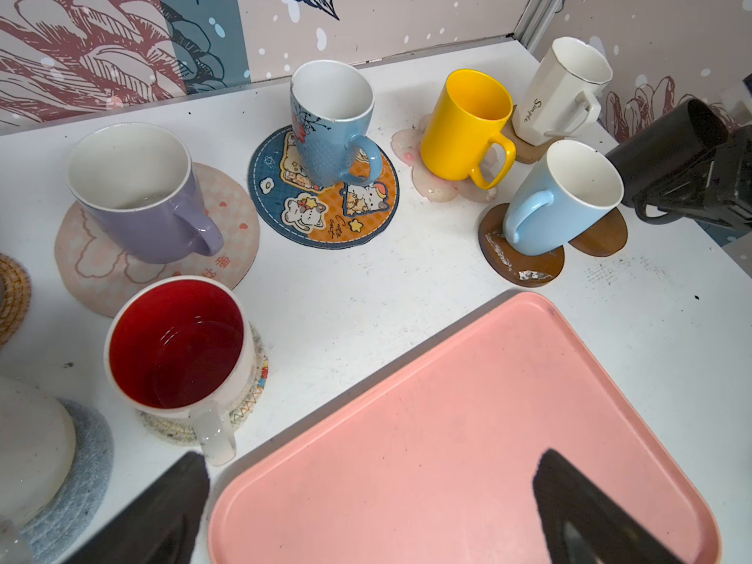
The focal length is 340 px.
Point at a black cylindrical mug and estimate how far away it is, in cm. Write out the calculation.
Pixel: (664, 147)
Edges: (647, 126), (679, 171)
Apparent size = √((679 - 647)² + (171 - 126)²) = 55 px
Physical size ≈ 6.1 cm
Depth = focal length · physical size / apparent size = 340 · 6.1 / 55 = 37.7 cm
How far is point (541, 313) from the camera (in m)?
0.388
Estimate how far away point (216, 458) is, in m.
0.216
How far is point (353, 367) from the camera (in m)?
0.321
